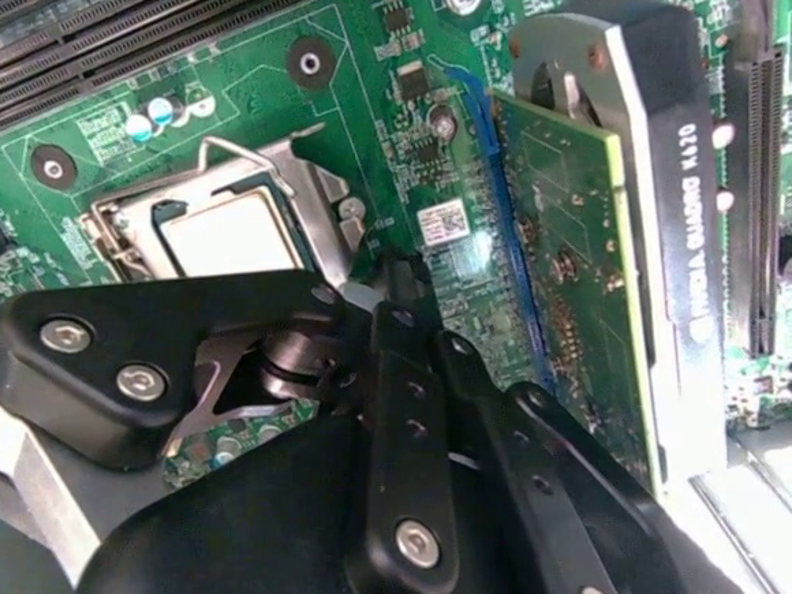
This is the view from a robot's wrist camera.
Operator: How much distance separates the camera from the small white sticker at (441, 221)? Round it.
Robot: approximately 6 in
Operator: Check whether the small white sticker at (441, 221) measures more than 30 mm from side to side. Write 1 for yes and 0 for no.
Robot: 0
